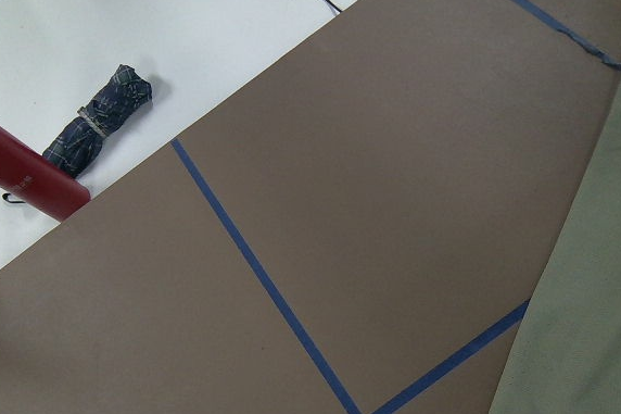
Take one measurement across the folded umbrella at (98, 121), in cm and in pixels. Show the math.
Physical size ≈ 6.0 cm
Edge pixels: (82, 107), (111, 133)
Apparent size = sqrt((111 - 82)^2 + (133 - 107)^2) = 39 px
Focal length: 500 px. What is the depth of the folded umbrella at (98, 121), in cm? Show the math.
Depth = focal length * physical size / apparent size = 500 * 6.0 / 39 = 76.9 cm
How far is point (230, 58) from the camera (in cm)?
78.0
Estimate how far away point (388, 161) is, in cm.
52.6
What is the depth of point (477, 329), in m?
0.444
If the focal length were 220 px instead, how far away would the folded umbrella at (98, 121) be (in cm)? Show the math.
Depth = focal length * physical size / apparent size = 220 * 6.0 / 39 = 33.8 cm
